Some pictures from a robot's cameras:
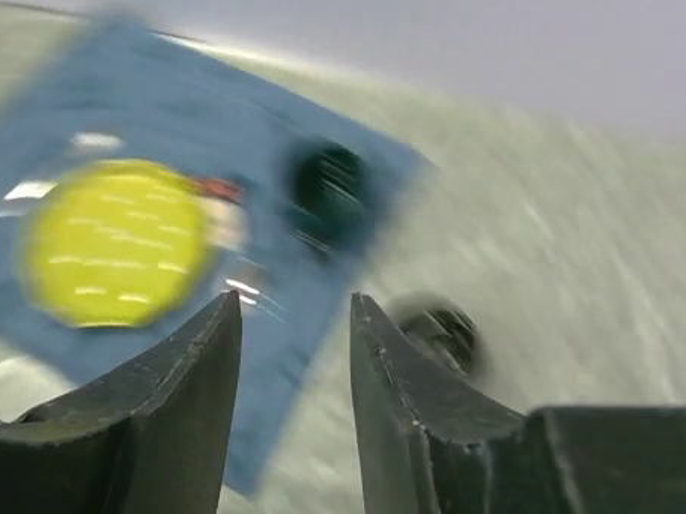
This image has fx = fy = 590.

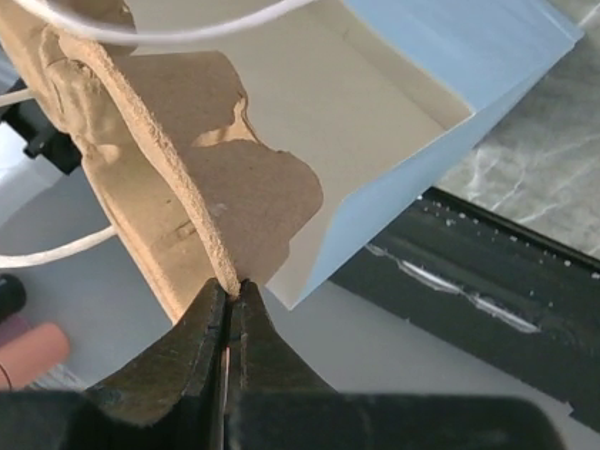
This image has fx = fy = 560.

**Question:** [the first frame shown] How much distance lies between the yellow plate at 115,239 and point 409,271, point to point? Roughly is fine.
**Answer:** about 32 centimeters

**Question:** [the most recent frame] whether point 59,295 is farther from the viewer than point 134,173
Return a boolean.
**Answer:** true

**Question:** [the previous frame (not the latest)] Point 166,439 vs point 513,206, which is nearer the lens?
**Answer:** point 166,439

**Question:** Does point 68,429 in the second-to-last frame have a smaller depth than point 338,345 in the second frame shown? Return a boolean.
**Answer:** true

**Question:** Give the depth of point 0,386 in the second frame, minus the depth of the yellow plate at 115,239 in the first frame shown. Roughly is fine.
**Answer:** 10 centimeters

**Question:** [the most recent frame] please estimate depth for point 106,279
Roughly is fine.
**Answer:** about 72 centimeters

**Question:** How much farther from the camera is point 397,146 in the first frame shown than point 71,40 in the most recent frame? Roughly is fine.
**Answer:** 54 centimeters

